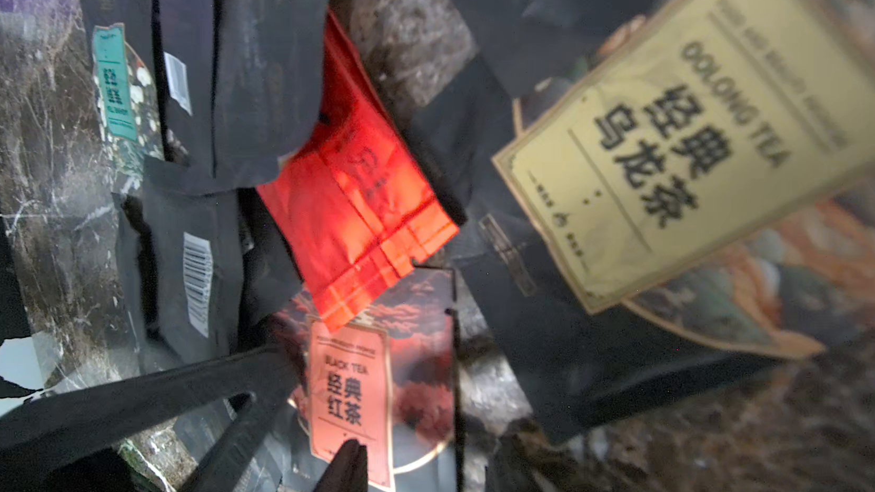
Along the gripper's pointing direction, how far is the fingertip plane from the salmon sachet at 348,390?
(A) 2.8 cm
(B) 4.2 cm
(A) 2.8 cm
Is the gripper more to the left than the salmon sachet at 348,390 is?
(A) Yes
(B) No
(B) No
